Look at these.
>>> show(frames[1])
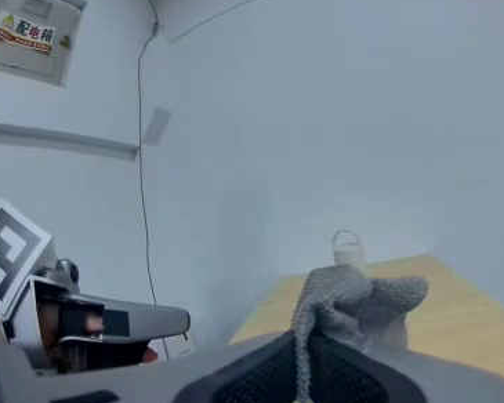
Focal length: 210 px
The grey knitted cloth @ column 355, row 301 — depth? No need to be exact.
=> Approx. 91 millimetres.
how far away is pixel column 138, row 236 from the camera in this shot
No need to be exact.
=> Approx. 970 millimetres.
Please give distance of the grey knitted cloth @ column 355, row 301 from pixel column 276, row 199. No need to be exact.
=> Approx. 742 millimetres.
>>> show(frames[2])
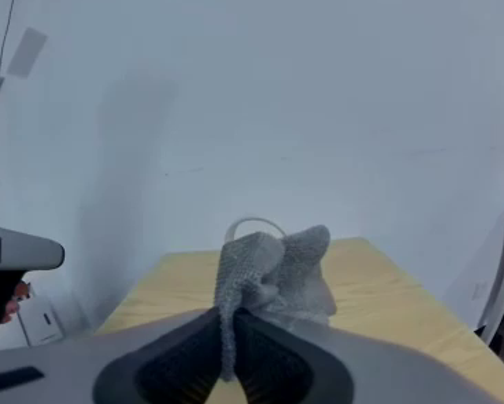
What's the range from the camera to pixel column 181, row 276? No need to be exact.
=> Approx. 453 millimetres.
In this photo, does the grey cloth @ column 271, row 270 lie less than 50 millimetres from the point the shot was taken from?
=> No.
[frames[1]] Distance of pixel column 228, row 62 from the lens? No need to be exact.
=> Approx. 940 millimetres.
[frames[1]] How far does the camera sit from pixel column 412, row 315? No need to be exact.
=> Approx. 293 millimetres.
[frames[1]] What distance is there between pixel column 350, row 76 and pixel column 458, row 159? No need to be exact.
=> Approx. 521 millimetres.
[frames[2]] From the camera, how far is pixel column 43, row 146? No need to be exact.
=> Approx. 529 millimetres.
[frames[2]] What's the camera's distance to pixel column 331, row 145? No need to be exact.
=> Approx. 530 millimetres.
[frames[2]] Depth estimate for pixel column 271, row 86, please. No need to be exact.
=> Approx. 504 millimetres.
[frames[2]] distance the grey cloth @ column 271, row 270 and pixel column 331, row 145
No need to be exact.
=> Approx. 502 millimetres.
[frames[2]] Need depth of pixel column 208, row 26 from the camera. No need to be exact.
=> Approx. 470 millimetres.
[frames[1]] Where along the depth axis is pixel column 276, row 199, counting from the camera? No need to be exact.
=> Approx. 829 millimetres.
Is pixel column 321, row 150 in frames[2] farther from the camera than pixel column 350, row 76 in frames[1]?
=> No.
